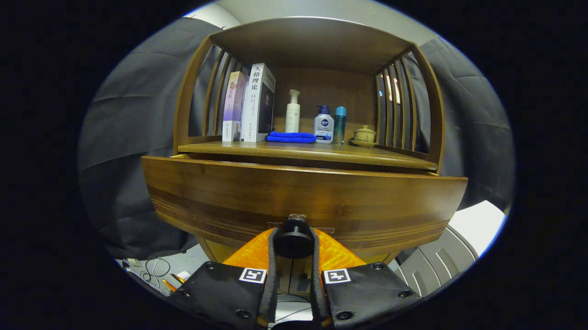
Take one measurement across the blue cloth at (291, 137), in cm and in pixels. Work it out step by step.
Physical size ≈ 13.4 cm
Endpoints: (266, 136), (315, 138)
Size in the image = √((315 - 266)² + (138 - 136)²) = 49 px
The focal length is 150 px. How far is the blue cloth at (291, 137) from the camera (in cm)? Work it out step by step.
Distance from the camera = focal length · physical size / size in the image = 150 · 13.4 / 49 = 41.0 cm
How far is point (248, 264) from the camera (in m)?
0.079
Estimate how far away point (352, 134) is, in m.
0.536
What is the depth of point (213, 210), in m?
0.165
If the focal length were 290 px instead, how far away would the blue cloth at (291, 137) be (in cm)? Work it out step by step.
Distance from the camera = focal length · physical size / size in the image = 290 · 13.4 / 49 = 79.3 cm
